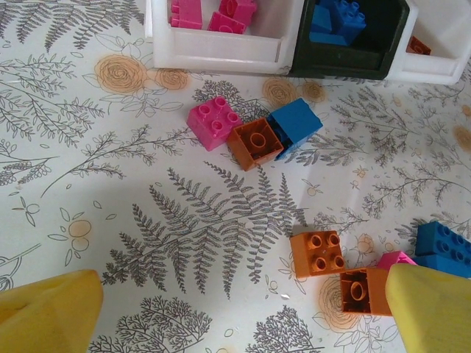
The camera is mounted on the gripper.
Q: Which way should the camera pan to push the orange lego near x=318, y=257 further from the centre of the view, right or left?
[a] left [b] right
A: [a]
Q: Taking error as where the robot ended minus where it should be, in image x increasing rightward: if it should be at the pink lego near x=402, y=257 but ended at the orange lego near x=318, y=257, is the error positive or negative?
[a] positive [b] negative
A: [b]
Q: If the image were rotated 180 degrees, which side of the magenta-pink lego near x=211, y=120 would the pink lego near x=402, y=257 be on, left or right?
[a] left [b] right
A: [a]
